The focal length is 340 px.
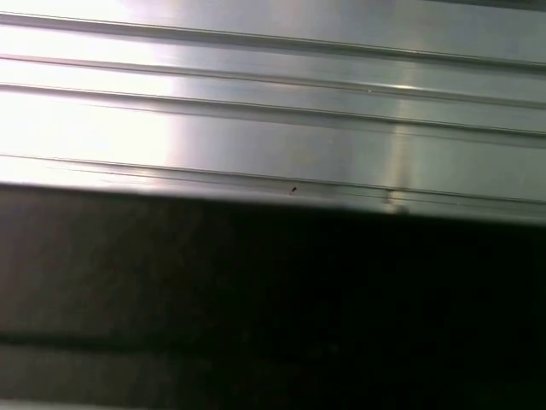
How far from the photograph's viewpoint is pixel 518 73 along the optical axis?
19.1 cm

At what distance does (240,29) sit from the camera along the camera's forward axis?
18.7 cm

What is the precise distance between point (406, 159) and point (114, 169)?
17.2 cm

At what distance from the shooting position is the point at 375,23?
0.619 feet

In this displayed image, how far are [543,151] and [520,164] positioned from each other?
16mm

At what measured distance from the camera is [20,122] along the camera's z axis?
0.192m

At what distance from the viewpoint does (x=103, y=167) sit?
0.197 meters

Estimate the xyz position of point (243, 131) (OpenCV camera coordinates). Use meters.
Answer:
(-0.017, -0.046, 0.198)

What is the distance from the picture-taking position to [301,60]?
189 mm

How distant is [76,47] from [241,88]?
0.094m

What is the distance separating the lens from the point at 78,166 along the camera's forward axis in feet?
0.644

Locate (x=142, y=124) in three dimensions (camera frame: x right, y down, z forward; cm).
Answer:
(-7.6, -5.0, 19.6)

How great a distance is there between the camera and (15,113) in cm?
19.1

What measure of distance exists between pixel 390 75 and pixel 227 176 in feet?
0.358

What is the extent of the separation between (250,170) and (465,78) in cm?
13.4

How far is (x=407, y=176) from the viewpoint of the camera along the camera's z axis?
0.656 feet

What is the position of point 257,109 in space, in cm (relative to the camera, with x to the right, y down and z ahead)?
(-0.9, -5.8, 19.6)

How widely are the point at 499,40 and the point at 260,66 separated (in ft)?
0.446
